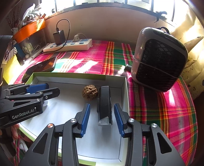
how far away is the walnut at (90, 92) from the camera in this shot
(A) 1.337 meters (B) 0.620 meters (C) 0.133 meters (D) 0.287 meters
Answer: (C) 0.133 meters
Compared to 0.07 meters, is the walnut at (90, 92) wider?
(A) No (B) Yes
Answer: (A) No
